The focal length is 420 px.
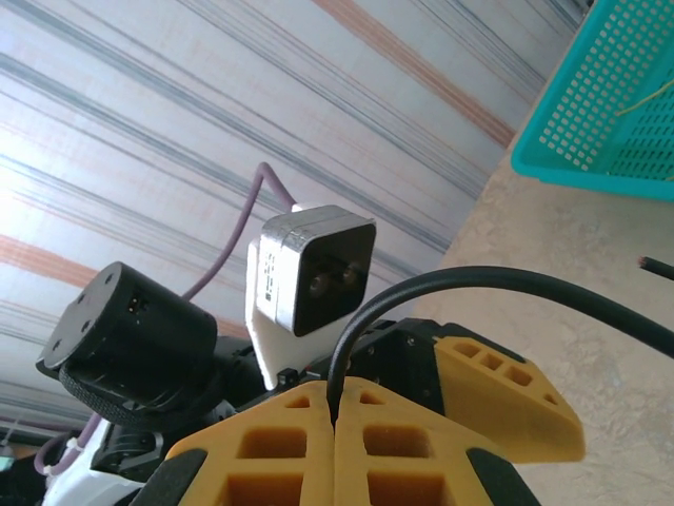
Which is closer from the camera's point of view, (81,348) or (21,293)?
(81,348)

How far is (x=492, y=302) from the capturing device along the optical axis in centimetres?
57.3

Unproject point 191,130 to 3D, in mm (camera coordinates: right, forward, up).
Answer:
(-205, 592, 172)

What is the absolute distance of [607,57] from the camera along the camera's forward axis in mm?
489

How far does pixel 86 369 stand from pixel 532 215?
561 mm

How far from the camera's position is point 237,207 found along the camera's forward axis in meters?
0.64

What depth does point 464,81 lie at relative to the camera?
695 mm

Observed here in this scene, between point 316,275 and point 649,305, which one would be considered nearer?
point 316,275

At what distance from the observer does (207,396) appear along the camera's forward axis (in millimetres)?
213

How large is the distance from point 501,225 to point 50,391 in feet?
2.46

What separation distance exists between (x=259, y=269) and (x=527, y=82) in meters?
0.74

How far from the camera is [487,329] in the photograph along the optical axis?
1.843ft

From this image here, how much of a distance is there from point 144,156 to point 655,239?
63.3 centimetres

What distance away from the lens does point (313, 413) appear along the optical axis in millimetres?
76

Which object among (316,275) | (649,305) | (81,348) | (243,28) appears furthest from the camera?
(243,28)

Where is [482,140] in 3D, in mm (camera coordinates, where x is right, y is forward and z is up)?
(264, 737, 195)

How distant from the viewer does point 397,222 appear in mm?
735
